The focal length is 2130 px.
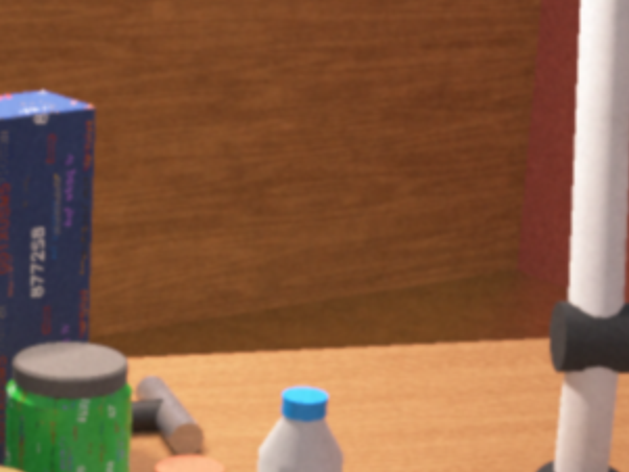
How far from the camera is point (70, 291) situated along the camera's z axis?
5.007 feet

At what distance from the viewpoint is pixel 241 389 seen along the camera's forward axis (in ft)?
5.937

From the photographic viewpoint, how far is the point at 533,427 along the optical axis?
1.759 metres

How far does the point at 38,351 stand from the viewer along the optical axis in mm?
1414

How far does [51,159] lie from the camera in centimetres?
148.7

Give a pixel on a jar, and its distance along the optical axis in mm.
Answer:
[74, 456], 1379 mm

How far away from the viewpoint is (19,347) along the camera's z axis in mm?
1507

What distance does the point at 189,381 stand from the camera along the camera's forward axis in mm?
1823

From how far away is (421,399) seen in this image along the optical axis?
1809 mm
